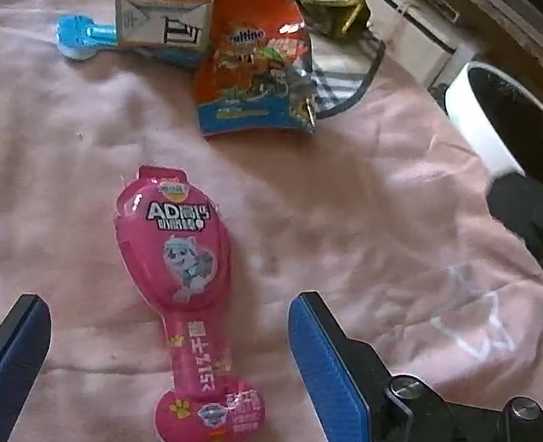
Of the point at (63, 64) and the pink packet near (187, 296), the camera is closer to the pink packet near (187, 296).
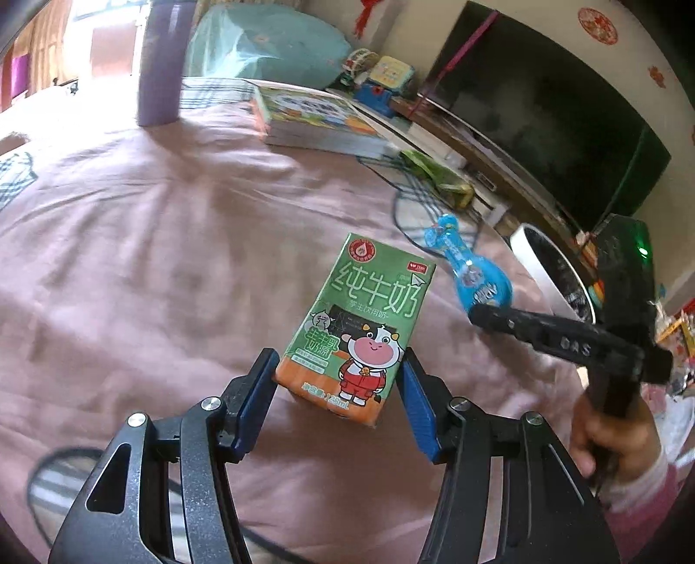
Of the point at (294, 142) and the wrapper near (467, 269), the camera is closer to the wrapper near (467, 269).
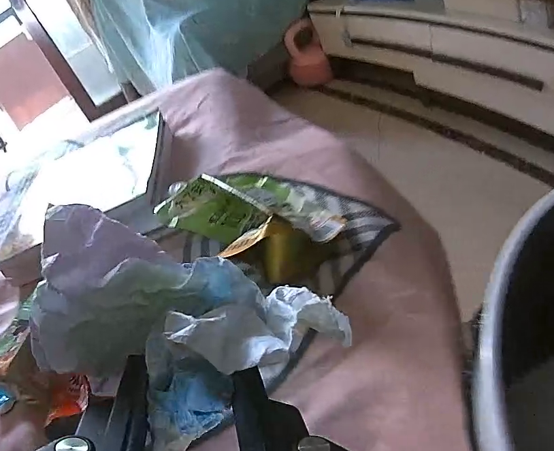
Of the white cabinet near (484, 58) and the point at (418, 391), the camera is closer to the point at (418, 391).
